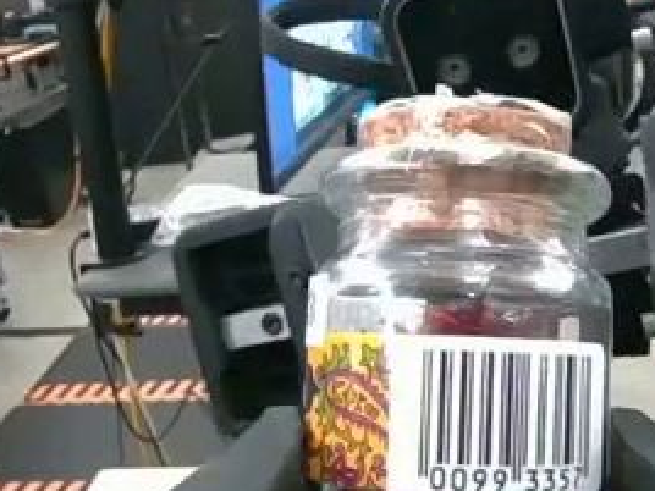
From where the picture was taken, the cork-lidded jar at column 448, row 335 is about 8.6 cm away.
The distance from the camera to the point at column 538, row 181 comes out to 9.1 cm.
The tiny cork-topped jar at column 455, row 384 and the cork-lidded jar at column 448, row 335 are 0.5 cm apart.
